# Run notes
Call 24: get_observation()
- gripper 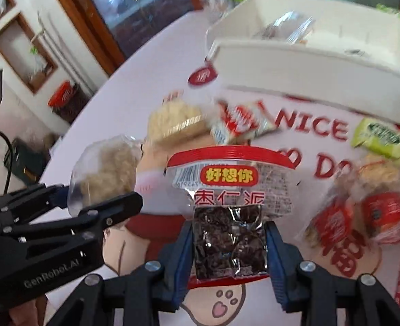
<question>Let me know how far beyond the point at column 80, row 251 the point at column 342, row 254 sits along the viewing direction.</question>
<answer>around 2.5 inches</answer>
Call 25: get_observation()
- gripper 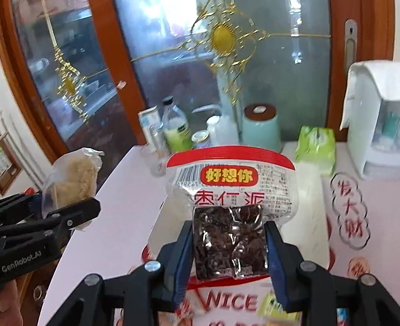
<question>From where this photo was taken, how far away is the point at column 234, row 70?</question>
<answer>around 21.3 inches</answer>
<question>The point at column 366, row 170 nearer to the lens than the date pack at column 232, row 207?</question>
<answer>no</answer>
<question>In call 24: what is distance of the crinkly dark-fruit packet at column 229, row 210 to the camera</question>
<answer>around 4.1 inches</answer>
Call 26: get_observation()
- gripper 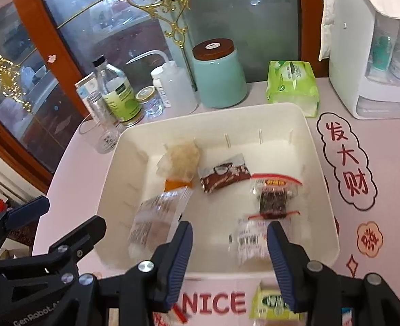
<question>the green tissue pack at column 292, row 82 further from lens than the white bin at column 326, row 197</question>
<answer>yes</answer>
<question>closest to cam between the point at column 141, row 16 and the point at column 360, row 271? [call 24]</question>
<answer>the point at column 360, row 271</answer>
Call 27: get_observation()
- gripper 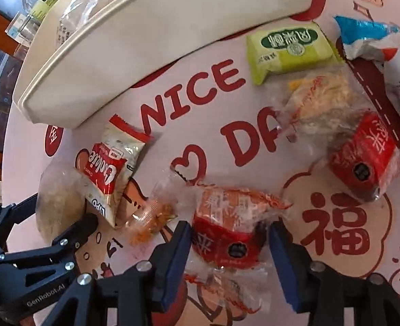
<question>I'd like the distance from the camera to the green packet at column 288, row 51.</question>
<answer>around 4.8 inches</answer>
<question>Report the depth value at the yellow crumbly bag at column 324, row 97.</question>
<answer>around 3.9 inches</answer>
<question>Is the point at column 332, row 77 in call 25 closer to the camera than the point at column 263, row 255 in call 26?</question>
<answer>no</answer>
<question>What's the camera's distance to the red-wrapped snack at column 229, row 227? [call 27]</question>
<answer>around 3.9 inches</answer>
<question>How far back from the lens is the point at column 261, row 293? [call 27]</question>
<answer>around 4.5 inches</answer>
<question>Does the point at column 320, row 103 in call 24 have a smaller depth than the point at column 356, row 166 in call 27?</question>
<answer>no</answer>
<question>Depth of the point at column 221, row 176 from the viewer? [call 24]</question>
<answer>around 4.4 inches</answer>
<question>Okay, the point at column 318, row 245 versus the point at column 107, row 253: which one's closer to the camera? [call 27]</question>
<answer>the point at column 318, row 245</answer>
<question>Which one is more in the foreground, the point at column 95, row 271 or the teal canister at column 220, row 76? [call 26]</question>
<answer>the point at column 95, row 271</answer>
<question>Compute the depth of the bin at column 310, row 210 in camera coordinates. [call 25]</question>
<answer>around 15.8 inches</answer>
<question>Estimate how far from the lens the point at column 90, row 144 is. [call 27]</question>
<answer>around 7.7 inches</answer>
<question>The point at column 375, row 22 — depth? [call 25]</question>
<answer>around 11.2 inches</answer>
